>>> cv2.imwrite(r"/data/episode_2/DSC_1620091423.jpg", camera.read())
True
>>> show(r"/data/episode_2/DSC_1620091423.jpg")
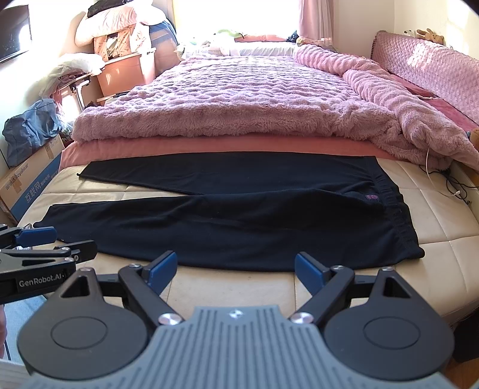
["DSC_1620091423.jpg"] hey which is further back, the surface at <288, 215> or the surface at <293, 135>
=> The surface at <293, 135> lies farther out.
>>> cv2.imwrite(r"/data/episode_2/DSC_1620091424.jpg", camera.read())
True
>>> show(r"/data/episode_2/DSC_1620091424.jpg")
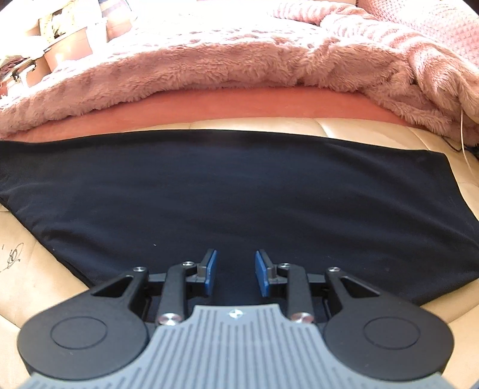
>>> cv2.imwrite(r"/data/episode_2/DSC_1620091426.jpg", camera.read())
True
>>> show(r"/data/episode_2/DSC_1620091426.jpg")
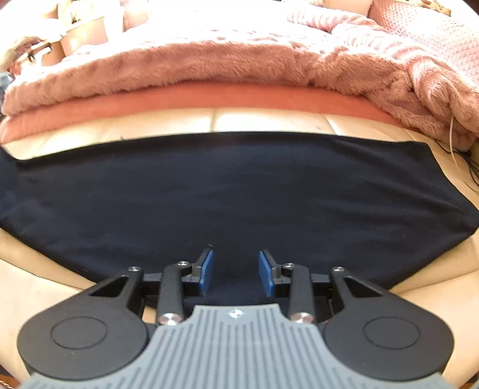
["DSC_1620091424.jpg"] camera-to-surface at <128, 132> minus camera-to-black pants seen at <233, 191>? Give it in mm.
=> It's 88 millimetres farther away.
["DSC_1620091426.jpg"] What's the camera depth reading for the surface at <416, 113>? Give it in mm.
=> About 329 millimetres from the camera.
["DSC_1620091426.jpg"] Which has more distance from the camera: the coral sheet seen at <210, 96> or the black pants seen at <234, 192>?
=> The coral sheet is further.
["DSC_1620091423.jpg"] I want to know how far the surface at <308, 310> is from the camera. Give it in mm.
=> About 60 millimetres.
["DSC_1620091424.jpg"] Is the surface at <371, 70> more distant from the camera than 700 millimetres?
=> no
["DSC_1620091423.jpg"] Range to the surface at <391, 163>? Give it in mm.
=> I'd estimate 538 millimetres.
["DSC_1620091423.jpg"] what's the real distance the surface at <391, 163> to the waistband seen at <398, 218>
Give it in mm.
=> About 249 millimetres apart.
